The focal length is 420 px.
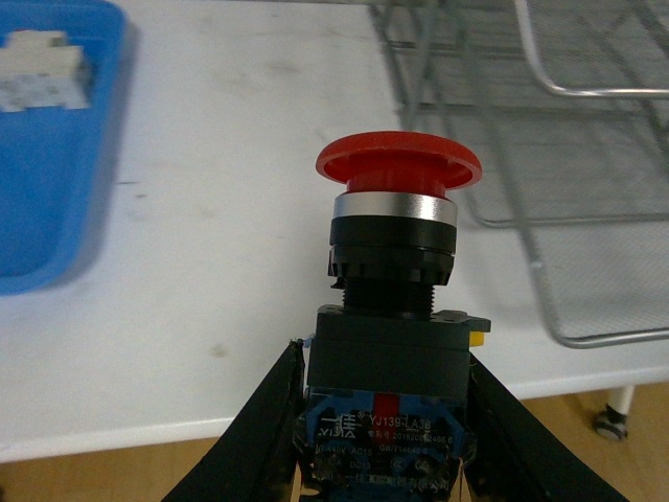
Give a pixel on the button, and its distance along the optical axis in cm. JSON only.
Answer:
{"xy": [398, 165], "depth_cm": 7.9}

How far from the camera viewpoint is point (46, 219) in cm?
32.1

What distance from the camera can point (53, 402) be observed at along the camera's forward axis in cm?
26.1

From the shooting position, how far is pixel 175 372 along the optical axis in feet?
0.919

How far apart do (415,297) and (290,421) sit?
0.033 m

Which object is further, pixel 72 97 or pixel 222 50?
pixel 222 50

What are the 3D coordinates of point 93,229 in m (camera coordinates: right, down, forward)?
(-0.189, -0.022, 0.326)

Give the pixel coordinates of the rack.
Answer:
(584,209)

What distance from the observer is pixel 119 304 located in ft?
0.979

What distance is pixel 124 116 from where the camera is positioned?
15.24 inches

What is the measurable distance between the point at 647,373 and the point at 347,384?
35.0 cm

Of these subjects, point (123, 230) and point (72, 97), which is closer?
point (123, 230)

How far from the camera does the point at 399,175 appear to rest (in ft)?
0.259

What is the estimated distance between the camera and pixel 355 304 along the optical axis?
8.2cm

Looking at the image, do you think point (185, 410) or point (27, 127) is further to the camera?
point (27, 127)

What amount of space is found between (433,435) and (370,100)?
408mm

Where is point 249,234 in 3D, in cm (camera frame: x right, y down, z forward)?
(-6.9, -1.8, 34.1)

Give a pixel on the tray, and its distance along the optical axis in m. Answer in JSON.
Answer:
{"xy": [52, 187], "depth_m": 0.336}

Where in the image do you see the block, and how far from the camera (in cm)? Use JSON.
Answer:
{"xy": [37, 74], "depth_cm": 34.9}

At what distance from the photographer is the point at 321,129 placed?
407 millimetres

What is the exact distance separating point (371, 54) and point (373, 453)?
475mm
